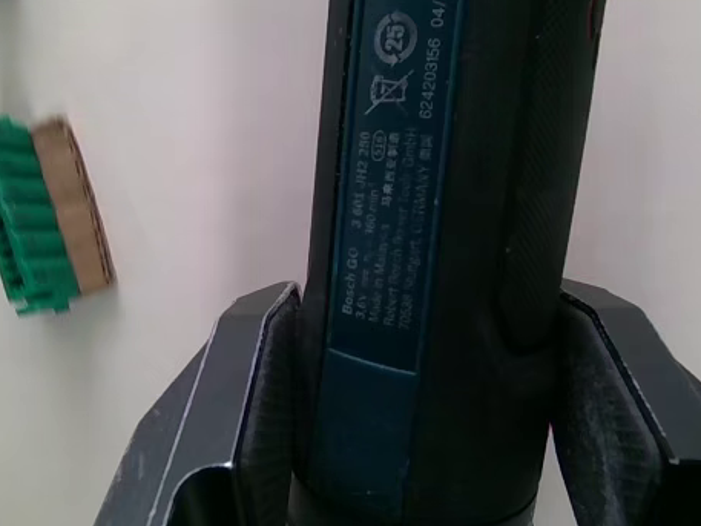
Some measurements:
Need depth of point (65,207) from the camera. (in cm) Roughly 14.2 cm from the viewpoint.
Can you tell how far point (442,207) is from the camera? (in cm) It's roughly 6.8 cm from the lens.
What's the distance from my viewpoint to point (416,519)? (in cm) 7.6 cm from the camera.
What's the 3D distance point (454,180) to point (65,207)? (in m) Somewhere around 0.108 m.
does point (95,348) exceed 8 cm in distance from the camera Yep.
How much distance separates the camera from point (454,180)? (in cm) It's 6.7 cm away.
